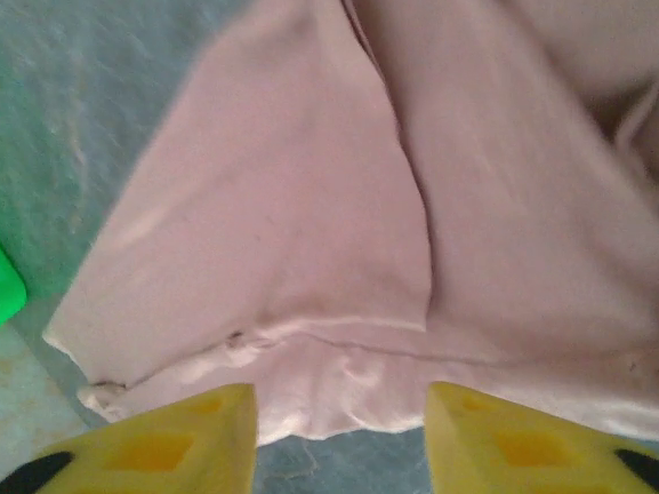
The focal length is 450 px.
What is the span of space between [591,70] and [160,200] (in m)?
0.250

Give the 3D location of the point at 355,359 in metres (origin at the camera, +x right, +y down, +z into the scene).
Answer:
(0.013, 0.056, 0.225)

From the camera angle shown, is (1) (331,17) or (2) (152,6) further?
(2) (152,6)

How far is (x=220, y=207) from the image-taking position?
10.39 inches

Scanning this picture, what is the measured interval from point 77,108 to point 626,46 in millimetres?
318

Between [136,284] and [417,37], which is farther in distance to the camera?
[136,284]

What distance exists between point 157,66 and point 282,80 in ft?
0.293

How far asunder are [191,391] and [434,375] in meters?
0.249

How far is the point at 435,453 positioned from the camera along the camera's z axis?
90 mm

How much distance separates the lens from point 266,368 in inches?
11.11

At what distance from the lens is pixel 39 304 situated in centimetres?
54.0

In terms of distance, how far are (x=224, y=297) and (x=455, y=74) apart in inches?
8.48

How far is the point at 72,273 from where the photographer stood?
0.441 metres

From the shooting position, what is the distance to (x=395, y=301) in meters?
0.199

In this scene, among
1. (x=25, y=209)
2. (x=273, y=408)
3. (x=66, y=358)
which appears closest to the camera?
(x=273, y=408)

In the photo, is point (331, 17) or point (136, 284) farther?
point (136, 284)

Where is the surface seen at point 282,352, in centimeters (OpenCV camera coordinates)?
(-2.7, 6.2, 26.4)

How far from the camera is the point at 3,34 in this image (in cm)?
31.3

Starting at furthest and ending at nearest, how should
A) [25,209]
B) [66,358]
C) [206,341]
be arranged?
1. [66,358]
2. [25,209]
3. [206,341]

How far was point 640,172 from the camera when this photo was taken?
131 mm

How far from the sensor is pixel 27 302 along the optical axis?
0.557m

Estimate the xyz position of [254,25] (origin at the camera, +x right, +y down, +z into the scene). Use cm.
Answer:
(-3.3, -9.7, 19.3)

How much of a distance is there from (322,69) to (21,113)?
0.968ft
